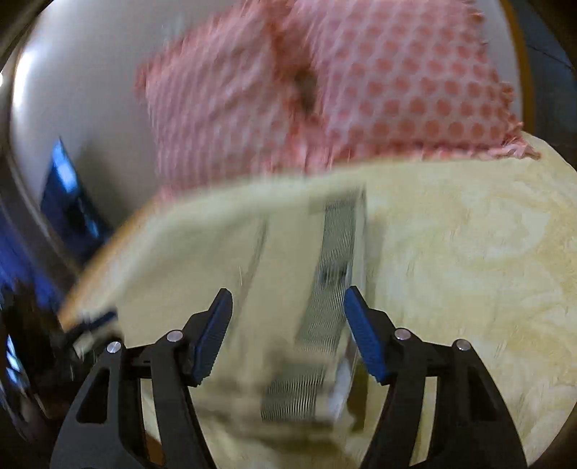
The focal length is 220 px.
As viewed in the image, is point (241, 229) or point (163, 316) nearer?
point (163, 316)

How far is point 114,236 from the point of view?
1.799 feet

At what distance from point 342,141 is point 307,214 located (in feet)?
0.634

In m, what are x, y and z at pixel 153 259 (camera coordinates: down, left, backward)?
(0.039, 0.221, -0.313)

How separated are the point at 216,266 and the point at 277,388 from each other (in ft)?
0.522

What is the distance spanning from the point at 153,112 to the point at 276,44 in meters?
0.372

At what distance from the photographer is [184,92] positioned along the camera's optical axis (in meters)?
0.406

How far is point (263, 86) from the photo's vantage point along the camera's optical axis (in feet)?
1.228

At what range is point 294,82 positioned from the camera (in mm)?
411

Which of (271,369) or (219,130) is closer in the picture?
(271,369)

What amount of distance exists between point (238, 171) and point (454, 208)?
0.403m

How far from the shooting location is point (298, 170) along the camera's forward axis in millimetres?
376

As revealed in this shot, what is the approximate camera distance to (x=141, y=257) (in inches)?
13.41

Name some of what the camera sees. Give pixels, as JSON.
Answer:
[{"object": "dark screen", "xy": [69, 202]}]

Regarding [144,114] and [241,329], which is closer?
[241,329]

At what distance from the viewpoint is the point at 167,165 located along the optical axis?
50.2 centimetres

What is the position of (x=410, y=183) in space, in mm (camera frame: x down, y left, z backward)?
(-65, -153, -243)

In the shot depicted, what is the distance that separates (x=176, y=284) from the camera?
24.2cm
